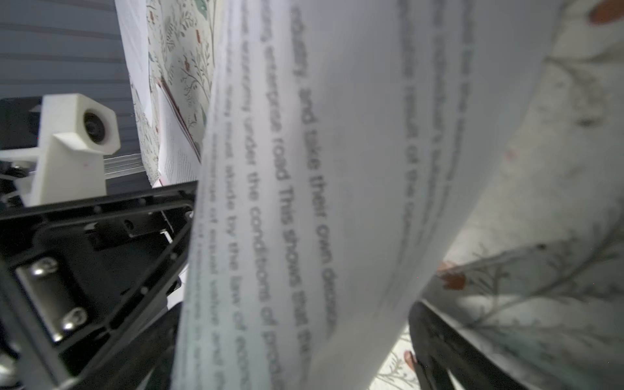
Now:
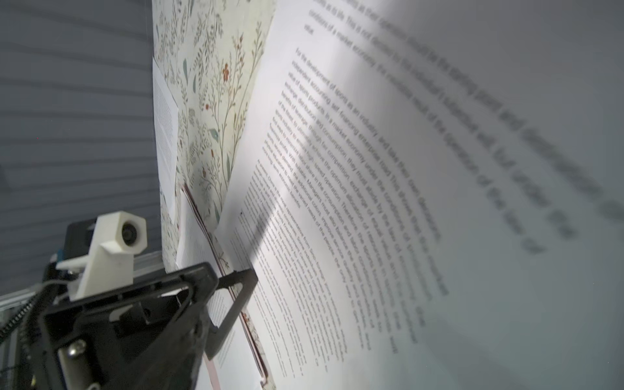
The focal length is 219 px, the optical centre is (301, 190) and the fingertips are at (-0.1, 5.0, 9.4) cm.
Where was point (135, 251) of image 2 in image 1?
[105, 151]
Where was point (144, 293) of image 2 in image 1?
[131, 208]
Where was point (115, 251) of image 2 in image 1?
[78, 147]
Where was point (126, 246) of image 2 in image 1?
[92, 143]
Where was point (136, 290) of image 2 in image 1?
[117, 203]
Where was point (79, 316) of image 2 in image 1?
[40, 228]
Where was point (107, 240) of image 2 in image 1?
[63, 131]
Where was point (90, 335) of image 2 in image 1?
[61, 252]
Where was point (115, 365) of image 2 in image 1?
[100, 283]
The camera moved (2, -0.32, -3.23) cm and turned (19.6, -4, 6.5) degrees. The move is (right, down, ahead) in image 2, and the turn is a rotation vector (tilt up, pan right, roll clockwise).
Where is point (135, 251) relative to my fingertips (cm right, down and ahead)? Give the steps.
In image 1: (105, 151)
Lens distortion: small
Without the rotation = (105, 151) rotated by (-19.6, 4, -6.5) degrees = (130, 247)
Parallax in x = 130 - 135 = -5 px, too small to triangulate
Depth ~ 18.8 cm
Right of the camera ~ -14.3 cm
Down from the camera ~ 4.9 cm
From the fingertips = (right, down, depth) - fingertips = (-14.3, 4.9, 18.8) - (-0.1, 5.0, 9.4) = (-14.2, -0.1, 9.4) cm
Would the fingertips close on that exact spot? no
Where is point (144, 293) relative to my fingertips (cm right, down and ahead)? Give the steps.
In image 1: (131, 208)
Lens distortion: small, but non-square pixels can throw off triangulation
Depth ~ 12.1 cm
Right of the camera ~ -8.7 cm
Down from the camera ~ 5.4 cm
From the fingertips = (right, down, depth) - fingertips = (-8.7, 5.4, 12.1) - (-0.1, 5.0, 9.4) = (-8.6, 0.4, 2.7) cm
Would the fingertips close on that exact spot? no
